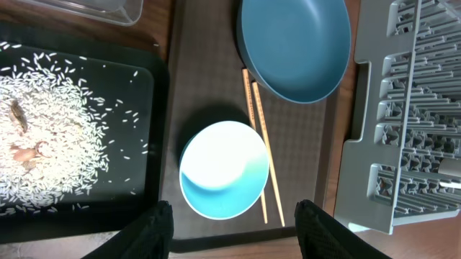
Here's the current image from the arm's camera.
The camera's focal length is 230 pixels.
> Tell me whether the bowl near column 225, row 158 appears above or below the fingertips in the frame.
above
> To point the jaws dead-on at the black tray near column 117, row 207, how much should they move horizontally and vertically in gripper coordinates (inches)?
left 5.2 inches, down 5.1 inches
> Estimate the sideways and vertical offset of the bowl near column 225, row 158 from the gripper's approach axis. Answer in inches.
left 0.4 inches, down 4.3 inches
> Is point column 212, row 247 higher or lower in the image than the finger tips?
lower
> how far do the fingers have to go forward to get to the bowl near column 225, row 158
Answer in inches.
8.1 inches
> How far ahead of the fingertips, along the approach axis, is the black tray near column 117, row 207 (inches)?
5.2 inches
